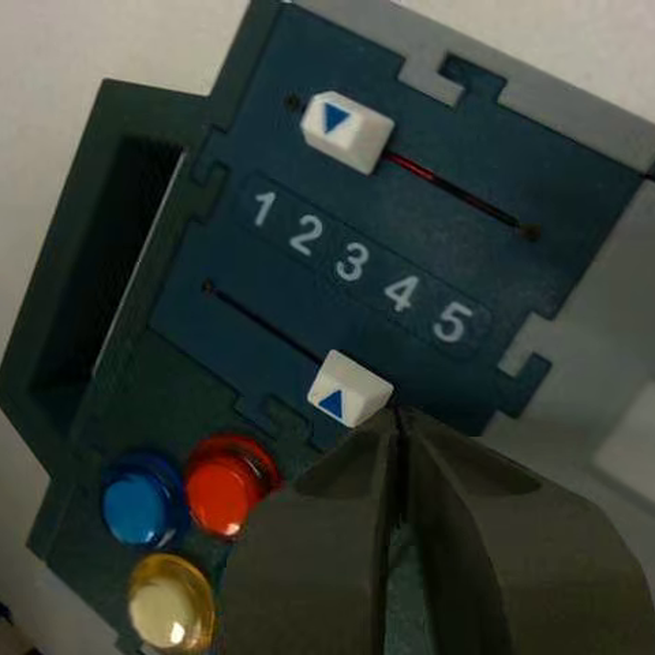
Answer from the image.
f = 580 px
Is the width of the top slider at pixel x=348, y=131 under 3 cm?
Answer: Yes
What vertical direction in the picture is the top slider at pixel x=348, y=131 from the bottom slider at pixel x=351, y=386, up or down?
Answer: up
